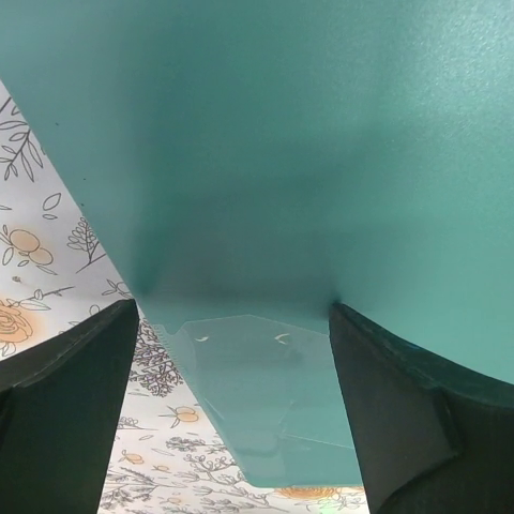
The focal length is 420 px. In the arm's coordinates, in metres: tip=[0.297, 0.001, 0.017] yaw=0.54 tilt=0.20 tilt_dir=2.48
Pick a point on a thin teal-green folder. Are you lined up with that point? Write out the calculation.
Thin teal-green folder: at (271, 161)
Going straight down, the gripper lands at: (232, 303)
Offset right in the picture ≈ 0.011 m
Offset up in the picture ≈ 0.057 m
Picture right, in the arm's axes = (cos(yaw), sin(yaw)) = (cos(0.54), sin(0.54)) = (0.858, 0.514)
Picture up, in the arm's axes = (-sin(yaw), cos(yaw)) = (-0.514, 0.858)
Move = offset right × picture right + offset up × picture up = 0.011 × (0.858, 0.514) + 0.057 × (-0.514, 0.858) = (-0.020, 0.055) m
New position = tip + move = (0.297, 0.001) + (-0.020, 0.055) = (0.277, 0.056) m
Distance to move = √((-0.020)² + 0.055²) = 0.059 m
Lined up (within 0.02 m)? 0.059 ≥ 0.02, so no
